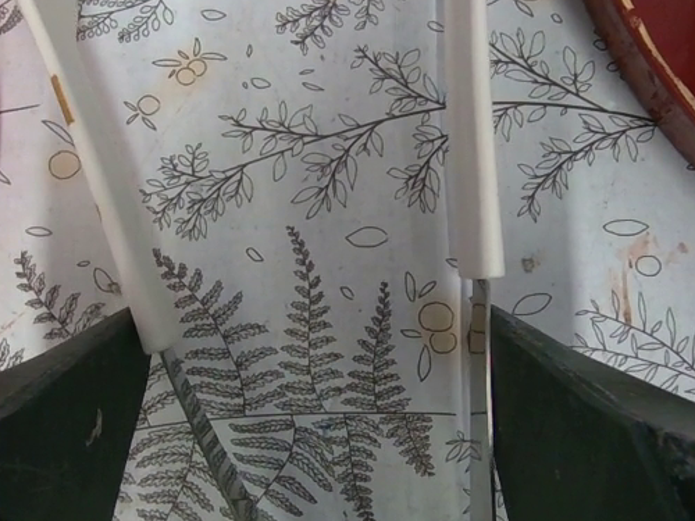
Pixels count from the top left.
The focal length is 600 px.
Estimate the camera's range to the spot at (104, 118). Report lengths in millimetres. Reply in plain English.
=> 157 mm or so.
Give the 3D distance separating the spot at (615, 131) and the spot at (104, 118). Report lengths in millimetres. Reply in plain English.
=> About 136 mm, straight-line.
The spot at (663, 47) is how far from the spot at (305, 195)? Report lengths in millimetres. Reply in plain English.
=> Approximately 101 mm.
Of the spot at (610, 502) and the spot at (615, 131), which is a longer way from the camera? Reply in plain English.
=> The spot at (615, 131) is further away.
how far away is the spot at (459, 486) from the spot at (610, 502)
Report lengths in millimetres. Reply in plain English.
=> Best guess: 72 mm.
How much distance separates the camera from the spot at (305, 195)? Report lengths in millimetres. Reply in plain English.
=> About 157 mm from the camera.
Please tell me the depth of the spot at (459, 486) as seen from the camera. Report lengths in millimetres. Reply in plain English.
=> Approximately 152 mm.
